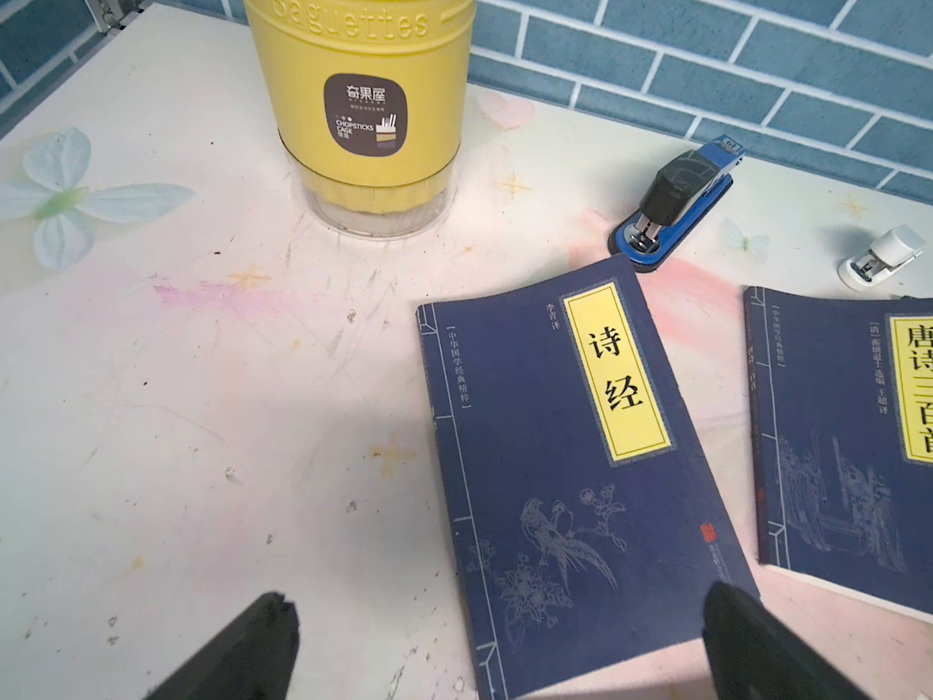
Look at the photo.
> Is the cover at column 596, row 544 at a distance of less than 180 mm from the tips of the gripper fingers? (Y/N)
Y.
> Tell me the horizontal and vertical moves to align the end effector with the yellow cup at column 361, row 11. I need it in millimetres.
56 mm to the left; 123 mm up.
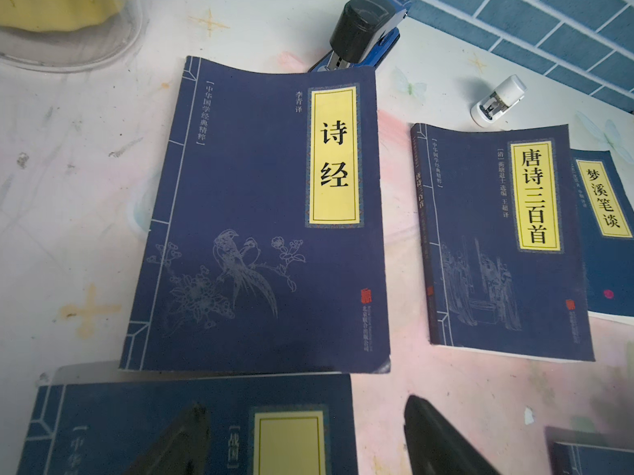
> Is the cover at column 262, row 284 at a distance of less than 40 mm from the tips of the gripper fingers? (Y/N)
N.
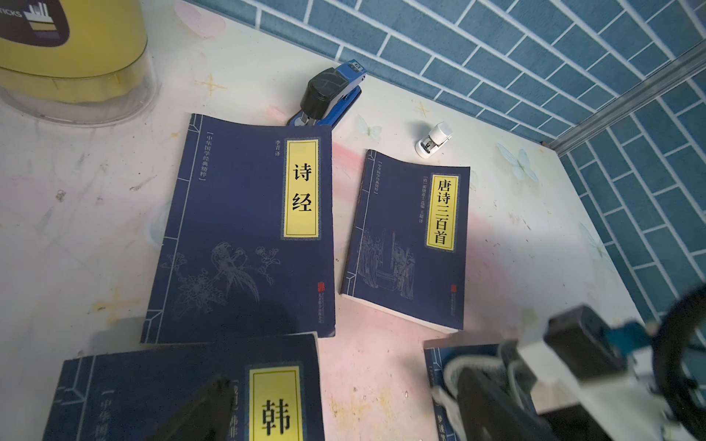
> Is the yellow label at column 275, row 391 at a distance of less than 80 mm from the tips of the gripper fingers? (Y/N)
Y.
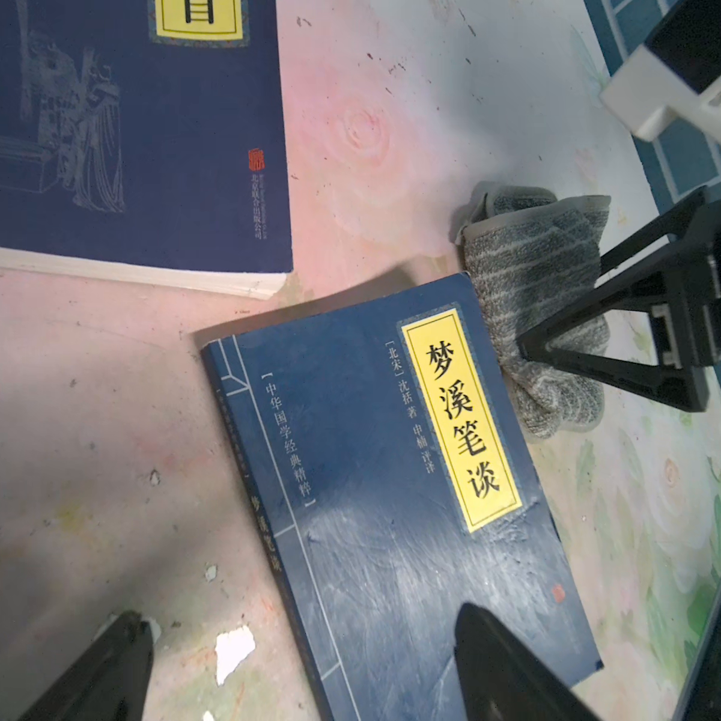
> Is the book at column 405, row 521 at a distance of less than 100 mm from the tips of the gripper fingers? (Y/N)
Y.
